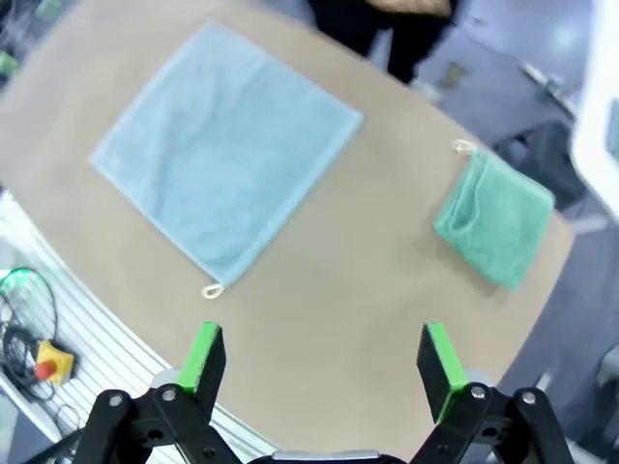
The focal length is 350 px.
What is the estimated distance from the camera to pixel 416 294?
515mm

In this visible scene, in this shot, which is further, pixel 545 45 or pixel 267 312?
pixel 545 45

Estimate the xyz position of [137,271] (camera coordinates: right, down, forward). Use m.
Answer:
(-0.274, 0.049, 0.509)

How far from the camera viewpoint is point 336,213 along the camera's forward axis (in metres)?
0.53

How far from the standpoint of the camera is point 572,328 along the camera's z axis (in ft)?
4.62

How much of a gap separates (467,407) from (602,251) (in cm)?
206.6

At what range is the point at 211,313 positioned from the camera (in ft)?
1.66

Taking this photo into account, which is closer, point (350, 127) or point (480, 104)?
point (350, 127)

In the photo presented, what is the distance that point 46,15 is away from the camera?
135.9 cm

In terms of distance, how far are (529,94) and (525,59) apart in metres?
0.24

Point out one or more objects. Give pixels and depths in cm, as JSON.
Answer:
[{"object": "blue towel", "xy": [223, 146], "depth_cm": 53.0}, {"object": "green towel", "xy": [493, 217], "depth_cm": 50.0}]

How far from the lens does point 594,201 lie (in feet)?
4.81

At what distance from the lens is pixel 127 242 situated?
513 mm

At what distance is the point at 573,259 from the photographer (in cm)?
143.9

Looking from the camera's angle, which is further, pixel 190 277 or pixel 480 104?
pixel 480 104

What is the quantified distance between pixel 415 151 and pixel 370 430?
45.2cm

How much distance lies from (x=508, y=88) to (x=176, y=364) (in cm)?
188.4

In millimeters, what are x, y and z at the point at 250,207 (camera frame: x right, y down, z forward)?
(-90, -49, 522)
